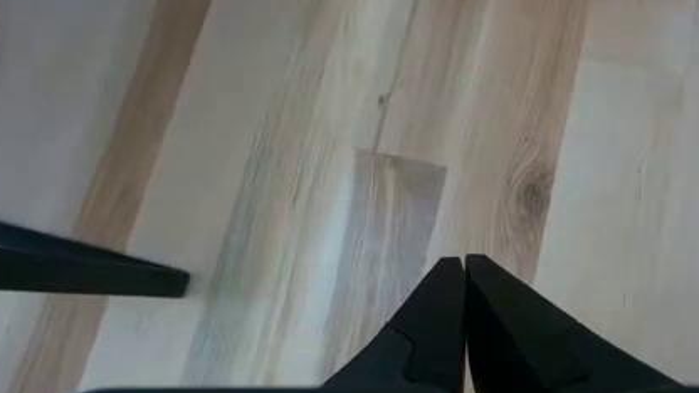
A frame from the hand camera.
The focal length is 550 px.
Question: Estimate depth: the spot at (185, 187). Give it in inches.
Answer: 10.0 inches

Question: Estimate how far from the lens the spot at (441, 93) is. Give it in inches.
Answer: 9.2 inches

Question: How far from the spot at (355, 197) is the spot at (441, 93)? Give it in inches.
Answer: 2.3 inches

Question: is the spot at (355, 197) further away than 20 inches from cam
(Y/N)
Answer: N

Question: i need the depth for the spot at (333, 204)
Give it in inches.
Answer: 9.3 inches

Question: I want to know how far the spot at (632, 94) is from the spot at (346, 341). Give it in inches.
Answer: 6.1 inches

